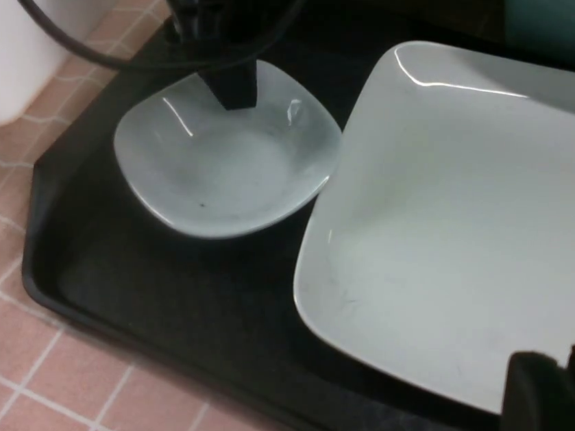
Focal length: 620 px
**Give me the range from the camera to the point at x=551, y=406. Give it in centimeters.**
approximately 8.8 centimeters

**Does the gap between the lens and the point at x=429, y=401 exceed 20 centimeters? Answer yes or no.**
yes

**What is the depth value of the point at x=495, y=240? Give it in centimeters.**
approximately 37.2 centimeters

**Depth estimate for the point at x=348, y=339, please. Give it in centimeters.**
approximately 33.8 centimeters

